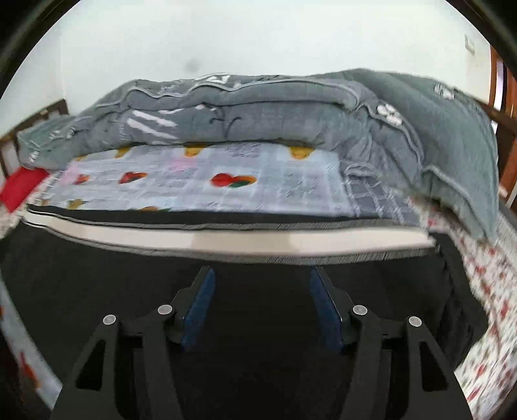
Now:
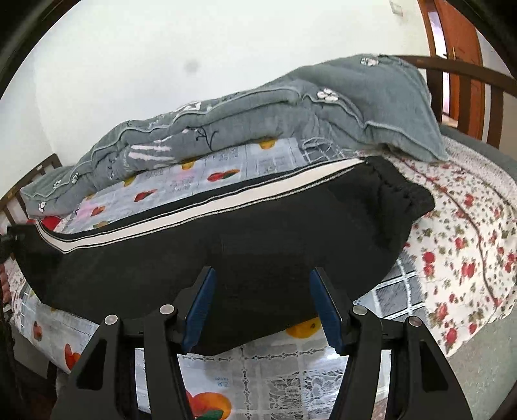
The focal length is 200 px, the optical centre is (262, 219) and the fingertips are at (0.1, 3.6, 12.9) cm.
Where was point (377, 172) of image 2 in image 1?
[449, 272]
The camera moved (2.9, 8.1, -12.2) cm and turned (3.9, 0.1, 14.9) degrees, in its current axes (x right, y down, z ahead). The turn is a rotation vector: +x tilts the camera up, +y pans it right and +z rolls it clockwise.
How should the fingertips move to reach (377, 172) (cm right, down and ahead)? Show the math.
In image 1: (449, 272)
Lens distortion: too large to triangulate
Depth: about 25.0 cm
Right of the camera: about 16.7 cm
Down from the camera: about -6.9 cm
From the fingertips = (right, down, depth) - fingertips = (16.7, -6.9, 25.0) - (0.1, 3.6, 12.9) = (16.6, -10.5, 12.1) cm
Between the fingers? no
